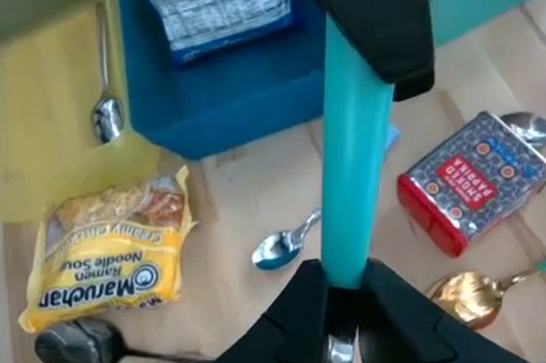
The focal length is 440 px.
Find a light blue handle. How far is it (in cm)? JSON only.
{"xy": [358, 95], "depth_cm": 8.3}
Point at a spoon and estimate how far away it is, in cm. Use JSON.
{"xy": [468, 293], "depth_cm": 28.5}
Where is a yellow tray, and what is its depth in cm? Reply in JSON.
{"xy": [21, 158], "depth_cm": 43.9}
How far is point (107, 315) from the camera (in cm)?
36.0
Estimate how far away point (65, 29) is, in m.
0.49
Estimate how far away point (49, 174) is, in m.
0.35
